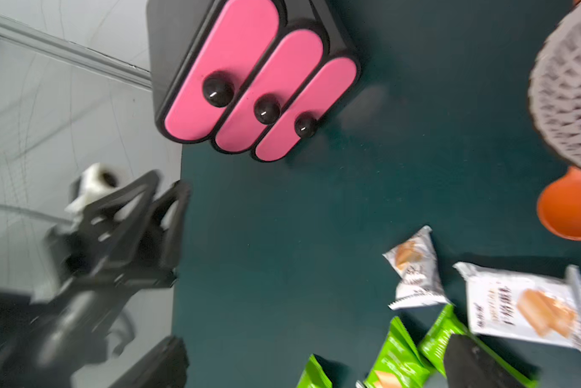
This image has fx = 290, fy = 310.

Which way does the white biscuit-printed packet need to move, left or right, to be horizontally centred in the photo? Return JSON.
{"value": "left"}
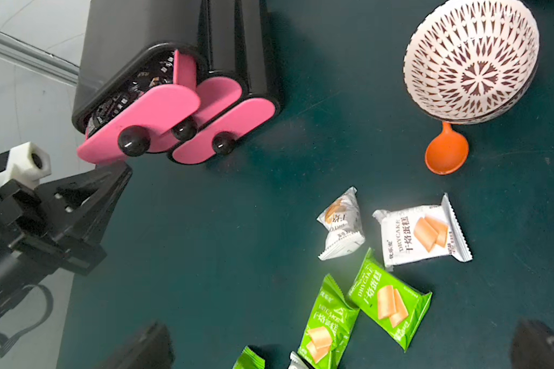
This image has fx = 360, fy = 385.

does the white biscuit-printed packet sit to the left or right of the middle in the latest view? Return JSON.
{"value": "right"}
